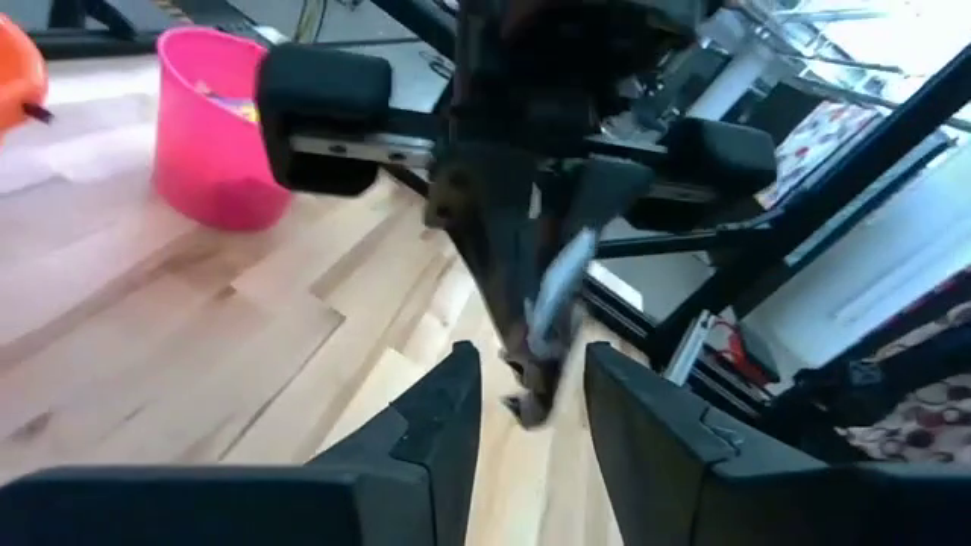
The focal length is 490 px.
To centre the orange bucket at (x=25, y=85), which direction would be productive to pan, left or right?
left

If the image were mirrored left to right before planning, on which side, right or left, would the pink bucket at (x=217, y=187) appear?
right

